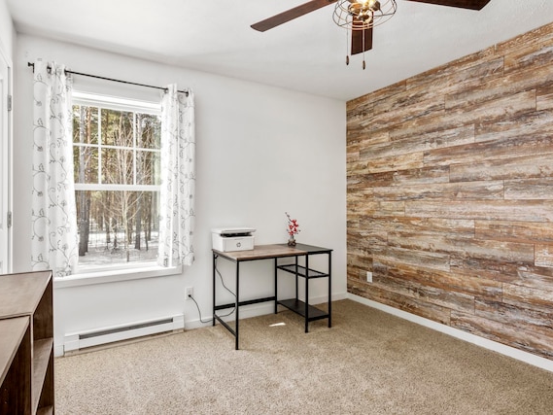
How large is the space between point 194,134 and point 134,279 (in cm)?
145

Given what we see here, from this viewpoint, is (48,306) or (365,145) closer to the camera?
(48,306)

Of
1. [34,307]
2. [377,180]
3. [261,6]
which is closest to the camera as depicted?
[34,307]

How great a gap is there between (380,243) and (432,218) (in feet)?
2.32

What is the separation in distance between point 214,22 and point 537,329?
3299mm

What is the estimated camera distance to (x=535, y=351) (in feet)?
8.40

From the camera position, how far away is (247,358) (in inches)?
104

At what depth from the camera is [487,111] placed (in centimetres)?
283

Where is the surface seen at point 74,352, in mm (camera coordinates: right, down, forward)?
(-1641, 1175, 2657)

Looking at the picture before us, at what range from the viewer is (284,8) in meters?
2.24

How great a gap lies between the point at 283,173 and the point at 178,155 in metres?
1.25

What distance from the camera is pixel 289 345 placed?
9.41 ft

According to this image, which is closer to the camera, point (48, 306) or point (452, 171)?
point (48, 306)

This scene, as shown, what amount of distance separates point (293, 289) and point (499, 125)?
2534 millimetres

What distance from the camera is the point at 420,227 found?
3.36 meters

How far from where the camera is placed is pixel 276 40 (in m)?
2.67

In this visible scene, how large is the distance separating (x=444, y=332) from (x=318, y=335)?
118 centimetres

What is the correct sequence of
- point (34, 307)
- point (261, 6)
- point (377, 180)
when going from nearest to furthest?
point (34, 307), point (261, 6), point (377, 180)

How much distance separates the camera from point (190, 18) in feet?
7.75

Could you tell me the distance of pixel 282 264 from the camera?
3759mm

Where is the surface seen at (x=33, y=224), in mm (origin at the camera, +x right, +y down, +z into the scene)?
(-1847, 126, 2480)

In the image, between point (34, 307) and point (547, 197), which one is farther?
point (547, 197)

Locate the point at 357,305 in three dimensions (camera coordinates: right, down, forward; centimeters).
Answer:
(95, 116, 395)
